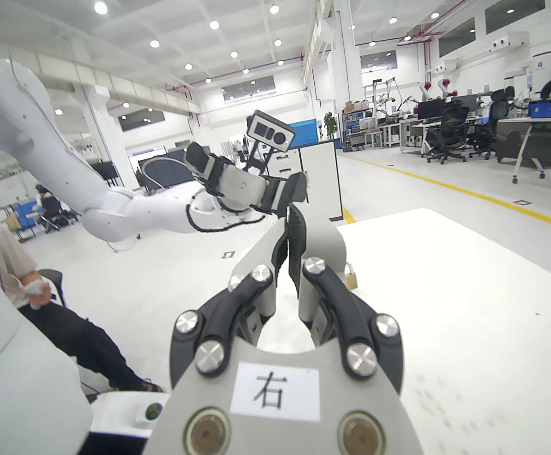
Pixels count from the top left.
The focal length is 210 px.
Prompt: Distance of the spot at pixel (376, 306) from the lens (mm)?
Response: 345

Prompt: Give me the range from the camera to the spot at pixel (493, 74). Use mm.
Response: 3926

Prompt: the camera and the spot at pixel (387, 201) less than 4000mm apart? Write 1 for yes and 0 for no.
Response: 1

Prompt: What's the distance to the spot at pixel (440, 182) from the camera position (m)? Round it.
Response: 2.71

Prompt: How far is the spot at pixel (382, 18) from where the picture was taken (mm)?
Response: 4606

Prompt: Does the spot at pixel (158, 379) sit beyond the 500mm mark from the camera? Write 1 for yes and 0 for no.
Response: 1

